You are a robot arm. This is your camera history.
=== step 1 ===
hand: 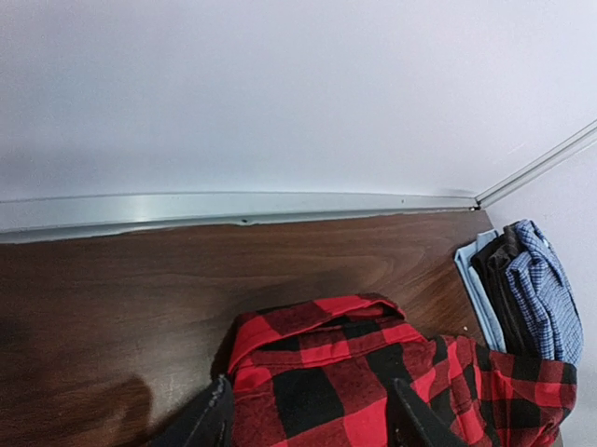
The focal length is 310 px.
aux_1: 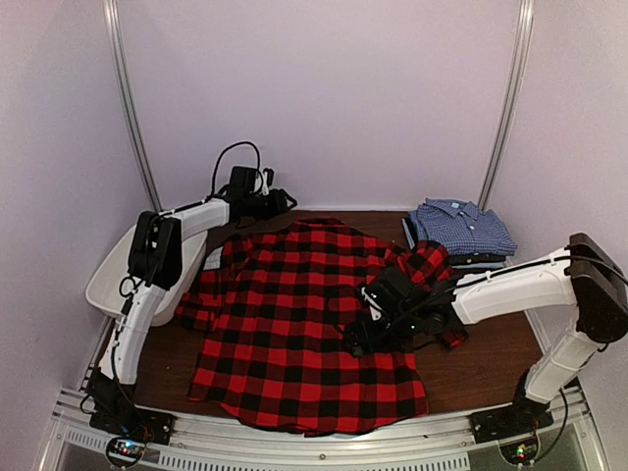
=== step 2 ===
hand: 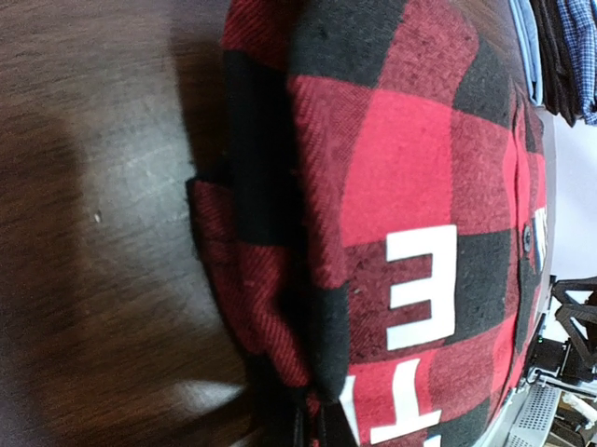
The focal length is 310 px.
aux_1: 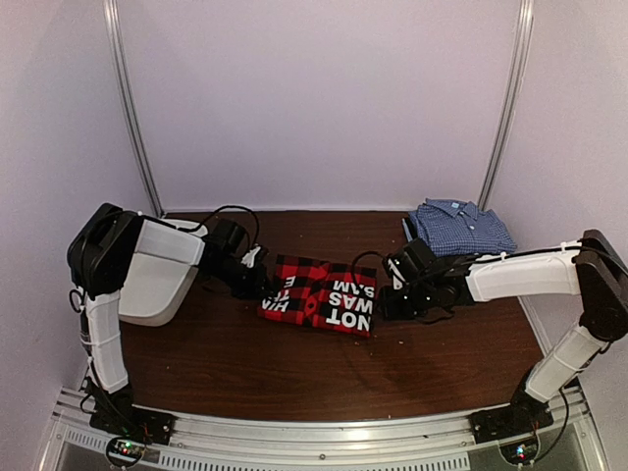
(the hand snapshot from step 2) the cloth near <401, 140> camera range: 7.3 cm
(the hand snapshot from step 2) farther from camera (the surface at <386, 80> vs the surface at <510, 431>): The surface at <510, 431>
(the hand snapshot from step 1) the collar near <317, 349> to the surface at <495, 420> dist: 29.4 cm
